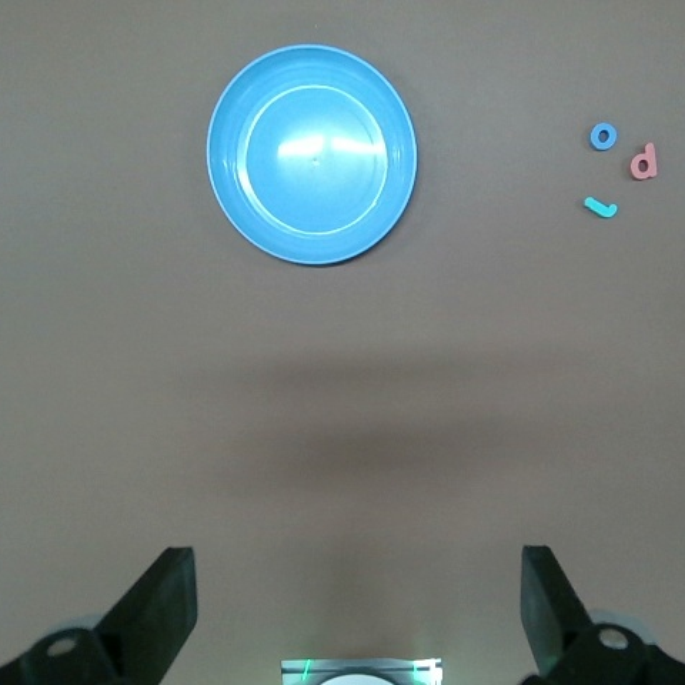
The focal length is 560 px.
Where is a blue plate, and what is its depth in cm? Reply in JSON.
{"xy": [310, 136], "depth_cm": 53.3}
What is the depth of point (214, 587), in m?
0.64
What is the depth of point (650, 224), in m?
0.56
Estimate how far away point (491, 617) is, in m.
0.65
